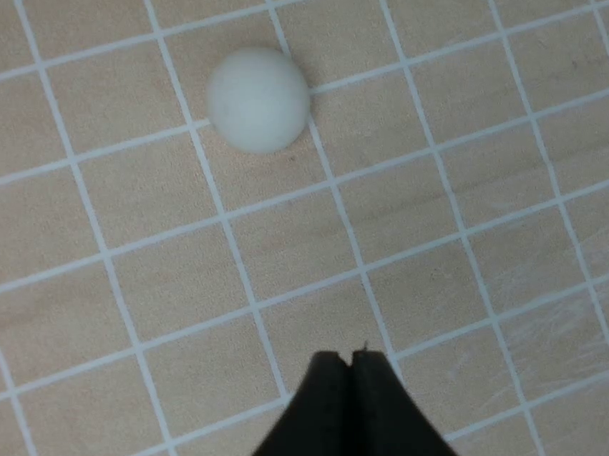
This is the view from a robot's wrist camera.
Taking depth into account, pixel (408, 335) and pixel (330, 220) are 59 mm apart.
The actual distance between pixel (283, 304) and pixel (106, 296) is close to 69 mm.
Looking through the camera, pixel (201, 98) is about 269 mm away.
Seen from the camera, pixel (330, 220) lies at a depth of 271 mm.
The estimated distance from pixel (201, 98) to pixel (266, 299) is 87 mm.
